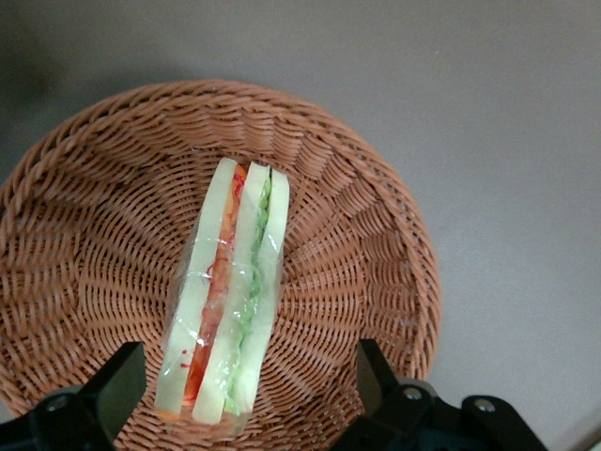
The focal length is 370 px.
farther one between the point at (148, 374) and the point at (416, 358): The point at (148, 374)
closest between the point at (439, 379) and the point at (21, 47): The point at (21, 47)
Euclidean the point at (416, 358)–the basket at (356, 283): 0.067 m
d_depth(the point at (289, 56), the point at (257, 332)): 0.074 m
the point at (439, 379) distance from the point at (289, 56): 0.283 m
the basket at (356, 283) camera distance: 0.275 m
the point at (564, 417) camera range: 0.322 m
